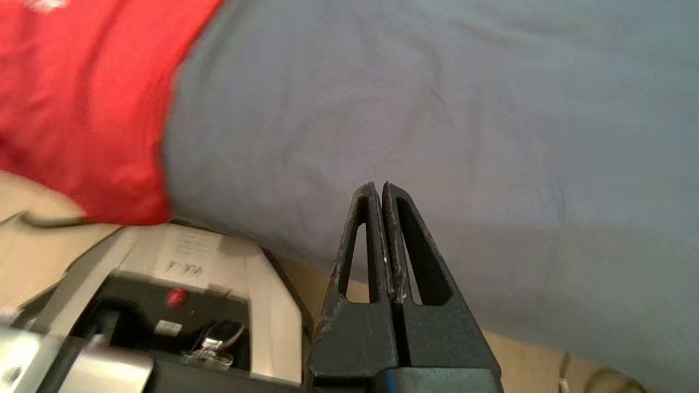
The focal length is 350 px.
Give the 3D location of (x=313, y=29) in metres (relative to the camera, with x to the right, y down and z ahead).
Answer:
(-0.035, -0.157, 0.327)

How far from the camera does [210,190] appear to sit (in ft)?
1.087

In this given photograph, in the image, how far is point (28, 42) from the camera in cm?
34.3

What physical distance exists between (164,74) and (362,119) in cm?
19.3

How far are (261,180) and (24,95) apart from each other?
10.06 inches

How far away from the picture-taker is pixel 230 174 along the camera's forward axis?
31.8 cm

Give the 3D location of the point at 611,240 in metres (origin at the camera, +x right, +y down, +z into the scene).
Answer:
(0.196, 0.032, 0.264)

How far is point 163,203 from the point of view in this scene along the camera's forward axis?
365mm

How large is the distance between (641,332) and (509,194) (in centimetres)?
14.0

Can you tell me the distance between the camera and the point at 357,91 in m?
0.309

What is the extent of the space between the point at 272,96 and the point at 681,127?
13.48 inches

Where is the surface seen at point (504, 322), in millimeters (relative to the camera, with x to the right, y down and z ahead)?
(127, 103, 291)

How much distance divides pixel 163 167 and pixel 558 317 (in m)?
0.370

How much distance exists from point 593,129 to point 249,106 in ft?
0.962

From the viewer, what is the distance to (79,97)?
337 millimetres

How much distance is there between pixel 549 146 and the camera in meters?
0.285

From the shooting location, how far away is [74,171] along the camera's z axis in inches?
13.80

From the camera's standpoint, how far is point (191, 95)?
326 millimetres
